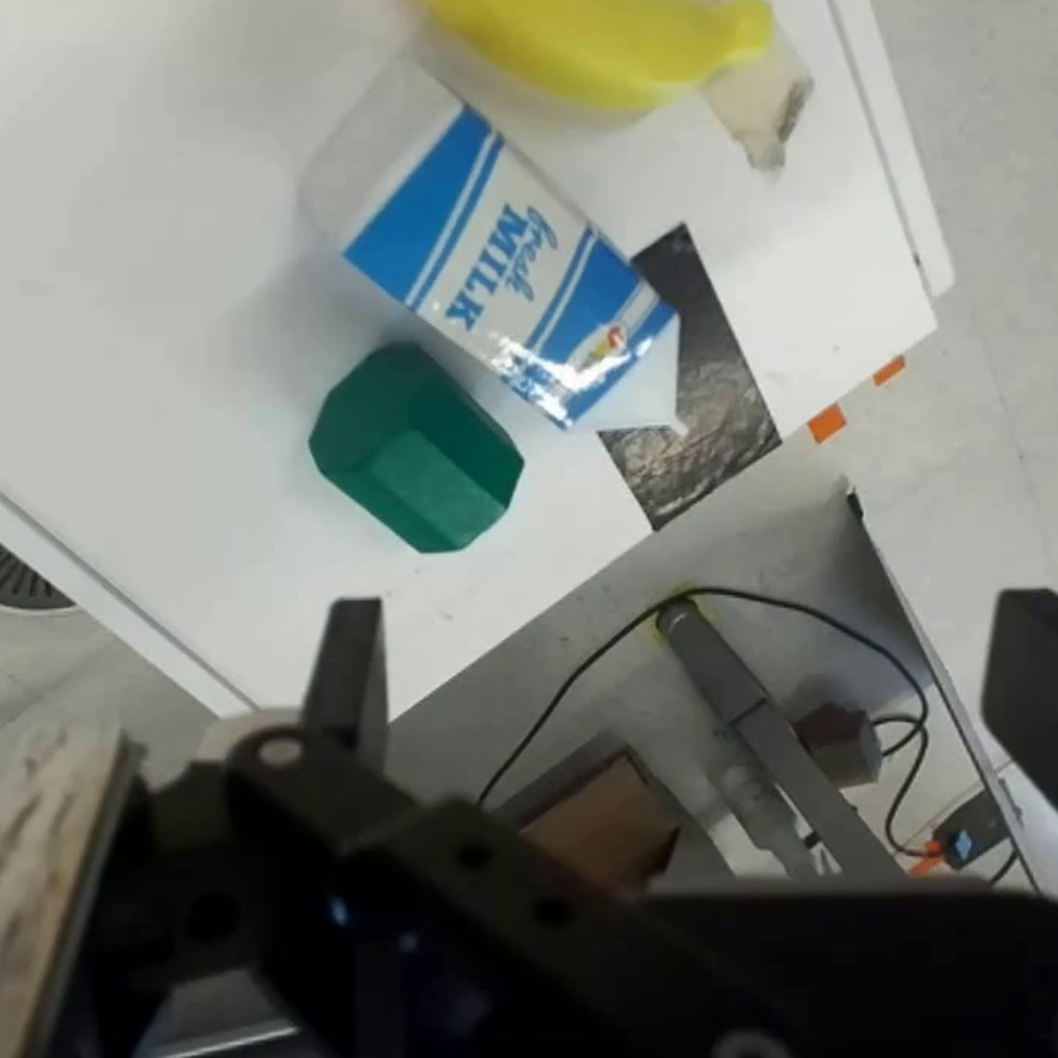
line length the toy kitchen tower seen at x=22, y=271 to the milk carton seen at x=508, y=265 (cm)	10.9
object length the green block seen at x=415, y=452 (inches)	2.1
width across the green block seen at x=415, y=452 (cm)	3.9
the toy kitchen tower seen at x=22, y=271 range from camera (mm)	248
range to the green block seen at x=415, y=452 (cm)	25.7
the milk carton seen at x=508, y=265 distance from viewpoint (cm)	23.1
